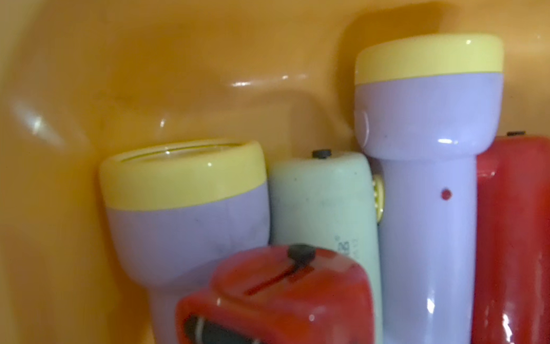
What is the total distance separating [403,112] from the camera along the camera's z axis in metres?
0.11

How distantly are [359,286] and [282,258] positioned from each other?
19 millimetres

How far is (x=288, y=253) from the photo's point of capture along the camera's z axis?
0.08 m

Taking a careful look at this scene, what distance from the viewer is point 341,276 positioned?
0.235ft

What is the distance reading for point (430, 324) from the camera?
0.11 m

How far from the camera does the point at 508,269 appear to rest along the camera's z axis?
120 millimetres

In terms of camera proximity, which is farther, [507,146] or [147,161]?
[507,146]

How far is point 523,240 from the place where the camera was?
0.12 metres

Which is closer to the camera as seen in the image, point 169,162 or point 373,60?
point 169,162

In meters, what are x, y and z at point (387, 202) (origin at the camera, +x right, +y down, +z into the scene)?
(0.037, 0.010, 0.115)

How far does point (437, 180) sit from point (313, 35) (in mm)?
58

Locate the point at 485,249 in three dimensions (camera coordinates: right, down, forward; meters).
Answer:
(0.076, 0.026, 0.122)

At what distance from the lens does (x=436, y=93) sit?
0.338 feet

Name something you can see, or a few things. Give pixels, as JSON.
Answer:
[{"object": "red flashlight", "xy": [283, 342]}]

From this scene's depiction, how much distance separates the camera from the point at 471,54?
101mm

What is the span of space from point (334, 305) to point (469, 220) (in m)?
0.07

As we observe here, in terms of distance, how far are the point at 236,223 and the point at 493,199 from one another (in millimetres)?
90
